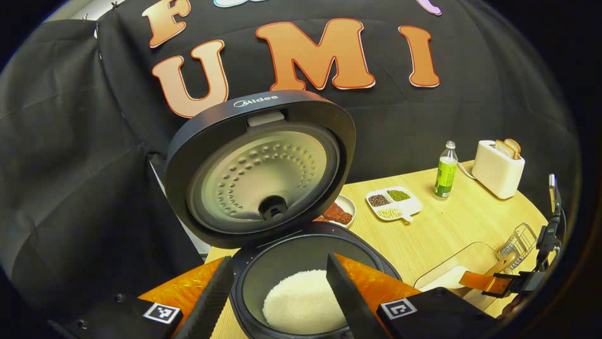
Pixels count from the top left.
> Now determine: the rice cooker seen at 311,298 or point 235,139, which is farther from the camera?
the rice cooker seen at 311,298
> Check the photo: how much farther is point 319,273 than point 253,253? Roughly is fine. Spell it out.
five centimetres
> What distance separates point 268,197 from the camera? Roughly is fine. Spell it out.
twenty-eight centimetres
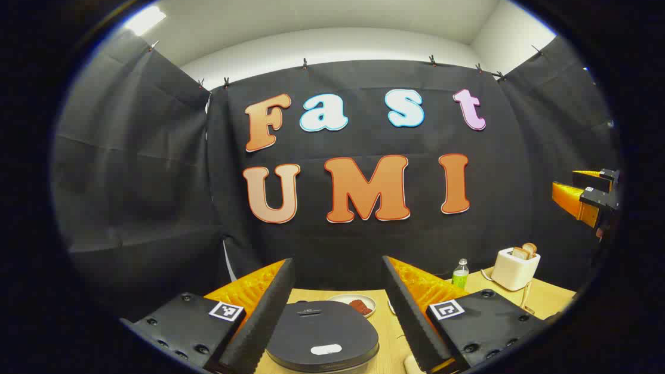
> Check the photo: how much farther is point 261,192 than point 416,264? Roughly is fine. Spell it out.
thirteen centimetres
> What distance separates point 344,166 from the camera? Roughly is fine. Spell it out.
seventy-nine centimetres
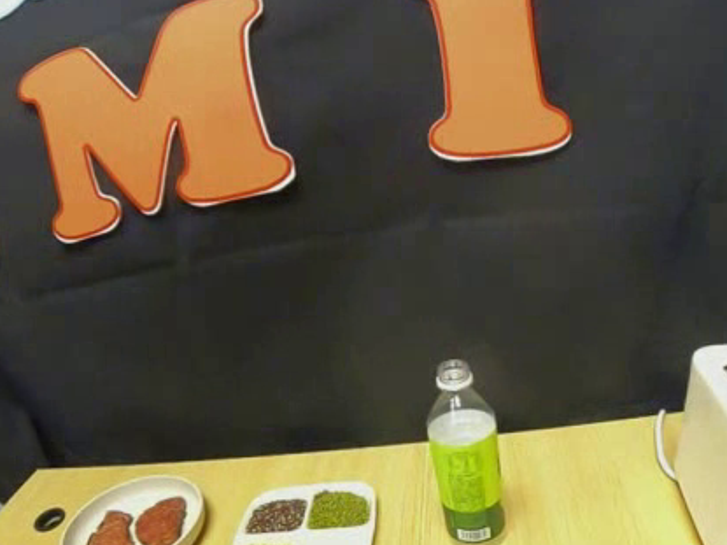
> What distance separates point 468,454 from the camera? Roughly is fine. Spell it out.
forty-three centimetres
